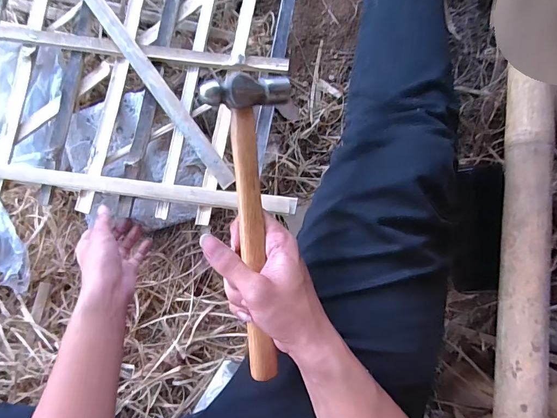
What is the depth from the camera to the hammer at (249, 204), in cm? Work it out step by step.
Edges: (270, 77), (255, 380)
True span parallel to the image plane ≈ 26.6 cm
Apparent span = √((270 − 255)² + (380 − 77)²) = 303 px
Focal length ≈ 350 px
Distance from the camera = focal length × true span / apparent span = 350 × 26.6 / 303 = 30.7 cm
